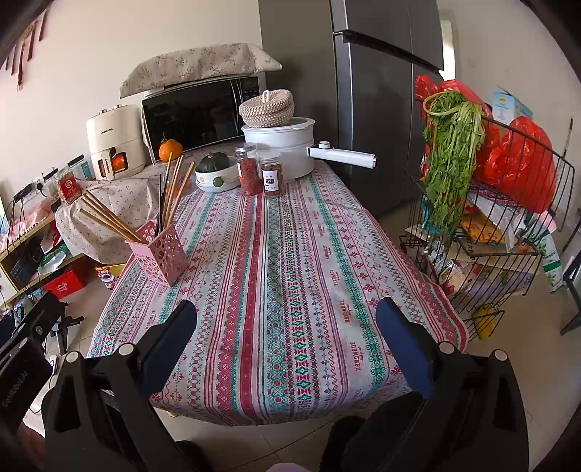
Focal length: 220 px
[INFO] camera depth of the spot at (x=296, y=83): 790 millimeters
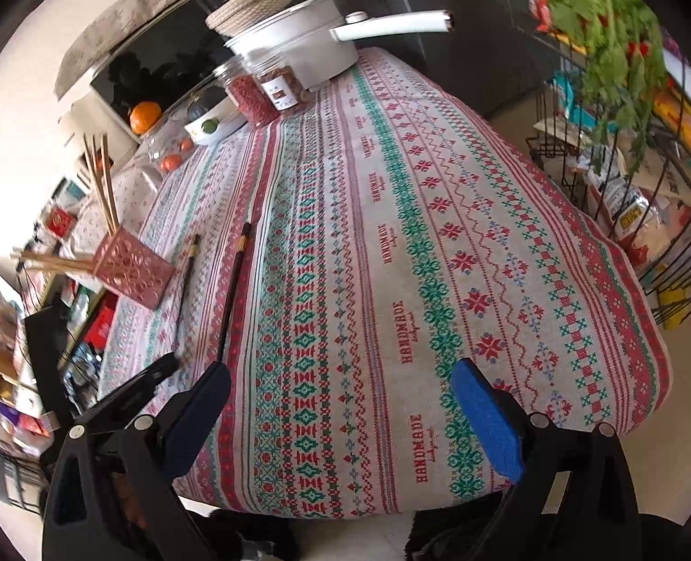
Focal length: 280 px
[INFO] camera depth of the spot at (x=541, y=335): 130 millimeters
